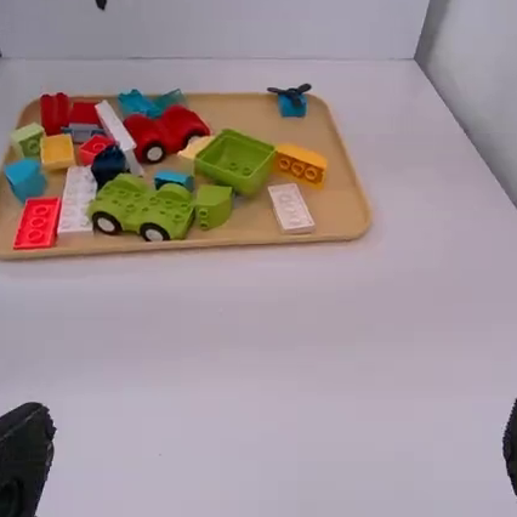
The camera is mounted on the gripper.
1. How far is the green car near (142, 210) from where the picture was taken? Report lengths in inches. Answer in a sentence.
I'd say 17.7 inches.
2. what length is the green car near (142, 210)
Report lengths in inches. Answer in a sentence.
It measures roughly 3.8 inches.
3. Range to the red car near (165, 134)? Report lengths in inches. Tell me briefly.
Roughly 20.9 inches from the viewpoint.
